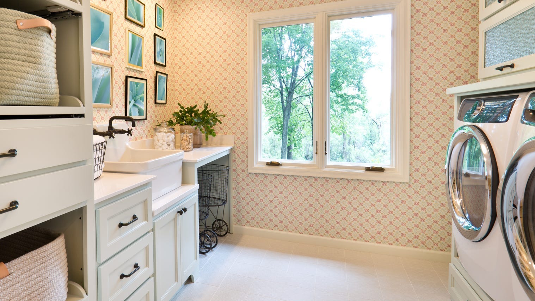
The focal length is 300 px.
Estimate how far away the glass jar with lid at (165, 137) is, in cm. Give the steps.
Endpoints: (163, 124), (163, 149)
Physical span ≈ 21.0 cm
Apparent span = 149 - 124 = 25 px
Distance = focal length · physical span / apparent span = 300 · 21.0 / 25 = 252.0 cm
